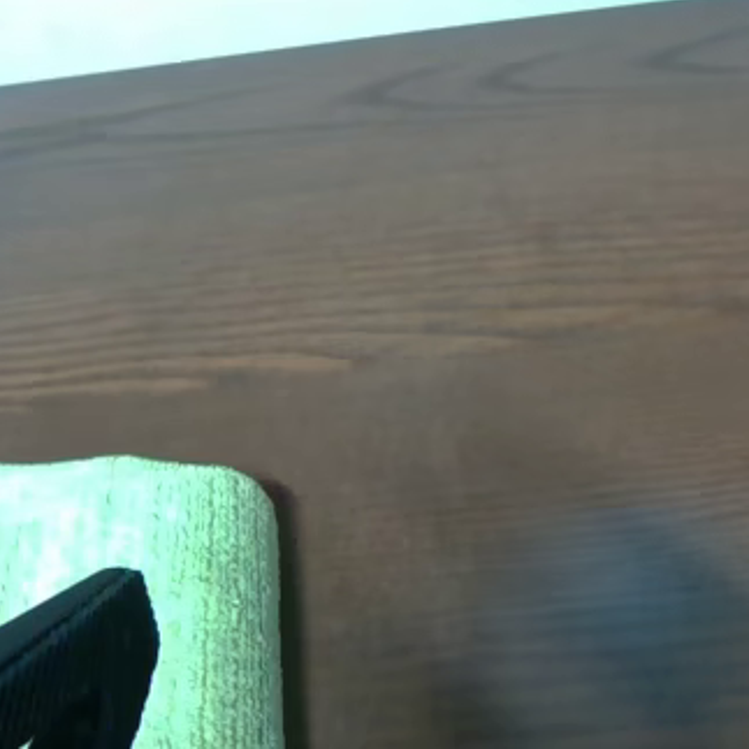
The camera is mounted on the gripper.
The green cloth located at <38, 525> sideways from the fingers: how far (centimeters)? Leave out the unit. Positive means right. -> -13.9
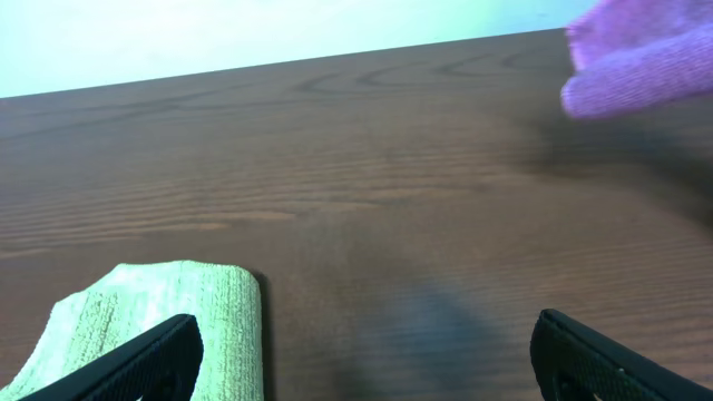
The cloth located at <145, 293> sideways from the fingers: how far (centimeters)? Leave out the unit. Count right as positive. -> -13.8
